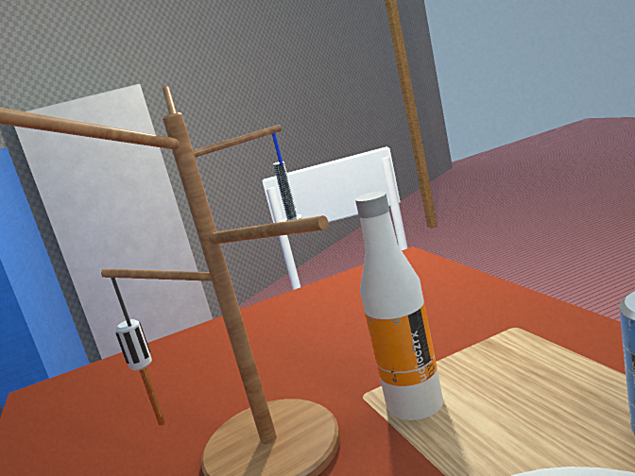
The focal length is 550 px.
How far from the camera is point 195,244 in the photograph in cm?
289.3

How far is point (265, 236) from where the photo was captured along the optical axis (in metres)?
0.449

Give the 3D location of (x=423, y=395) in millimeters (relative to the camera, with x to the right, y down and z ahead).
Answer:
(106, 158, 562)

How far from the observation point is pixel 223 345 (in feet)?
2.758

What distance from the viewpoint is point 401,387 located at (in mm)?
561

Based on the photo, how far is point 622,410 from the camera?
520 millimetres

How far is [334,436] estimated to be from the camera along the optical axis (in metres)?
0.549

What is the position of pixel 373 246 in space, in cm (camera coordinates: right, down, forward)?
(5.3, 0.8, 53.4)

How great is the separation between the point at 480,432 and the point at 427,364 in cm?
7.7

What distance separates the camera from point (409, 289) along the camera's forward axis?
535 millimetres

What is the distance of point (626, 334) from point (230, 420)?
1.309ft

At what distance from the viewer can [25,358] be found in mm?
1397

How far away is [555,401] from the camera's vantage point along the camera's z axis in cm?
55.1

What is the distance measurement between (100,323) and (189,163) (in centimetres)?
205.3

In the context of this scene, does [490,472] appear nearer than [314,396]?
Yes

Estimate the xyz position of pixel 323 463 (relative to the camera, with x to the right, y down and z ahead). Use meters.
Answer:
(0.005, 0.212, 0.522)

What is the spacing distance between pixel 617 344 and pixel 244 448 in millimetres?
416

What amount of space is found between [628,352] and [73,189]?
84.23 inches

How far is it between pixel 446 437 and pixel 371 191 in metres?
1.323
